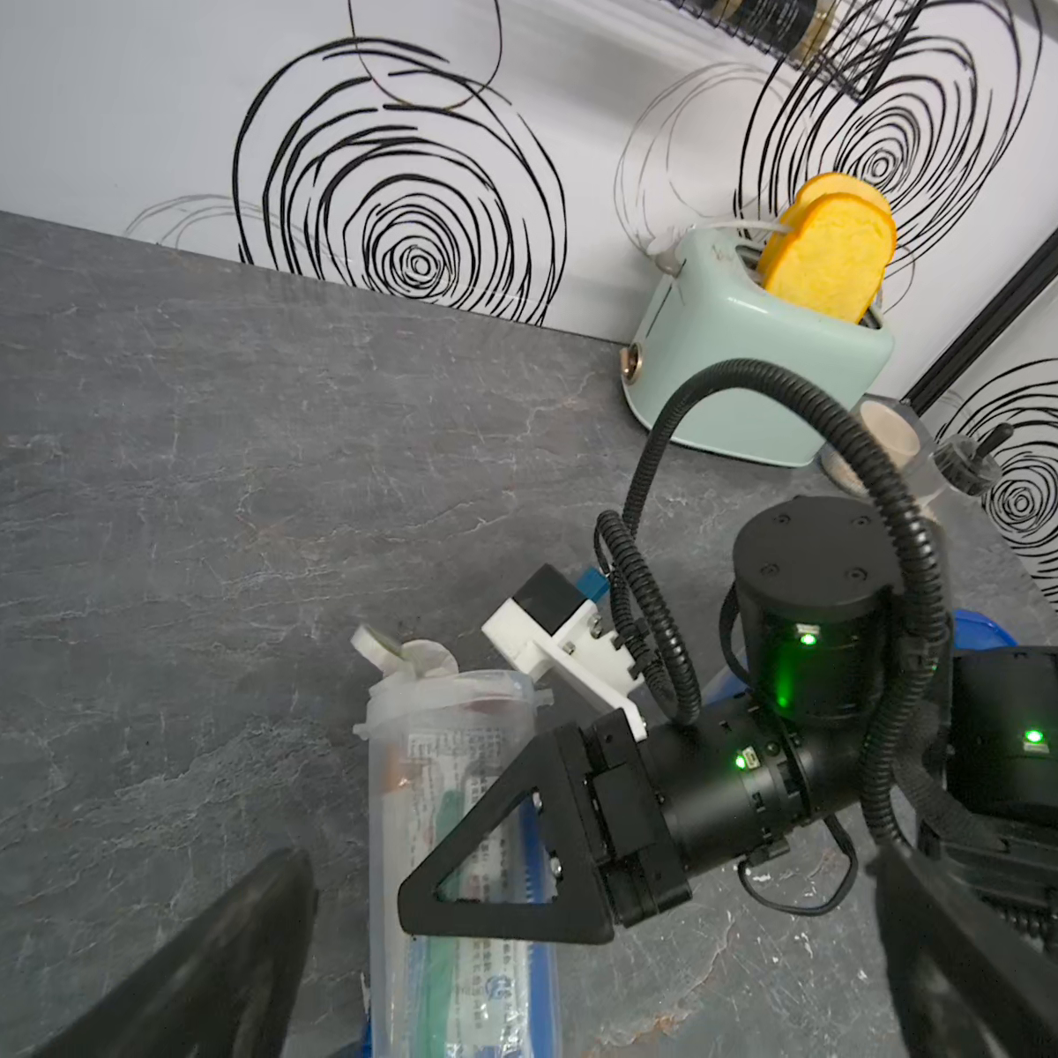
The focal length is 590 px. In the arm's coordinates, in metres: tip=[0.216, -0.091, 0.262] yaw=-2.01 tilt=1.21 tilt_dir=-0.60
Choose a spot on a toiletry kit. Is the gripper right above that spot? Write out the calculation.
Toiletry kit: pixel (466, 980)
Where the gripper would land: (415, 984)
Offset right in the picture ≈ 0.016 m
Offset up in the picture ≈ 0.001 m
Picture right, in the arm's axes = (cos(yaw), sin(yaw)) = (cos(-2.01), sin(-2.01)) = (-0.425, -0.905)
Picture up, in the arm's axes = (-sin(yaw), cos(yaw)) = (0.905, -0.425)
Move = offset right × picture right + offset up × picture up = 0.016 × (-0.425, -0.905) + 0.001 × (0.905, -0.425) = (-0.006, -0.015) m
New position = tip + move = (0.216, -0.091) + (-0.006, -0.015) = (0.210, -0.106) m
Distance to move = √((-0.006)² + (-0.015)²) = 0.016 m
Lined up (within 0.02 m)? 0.016 < 0.02, so yes
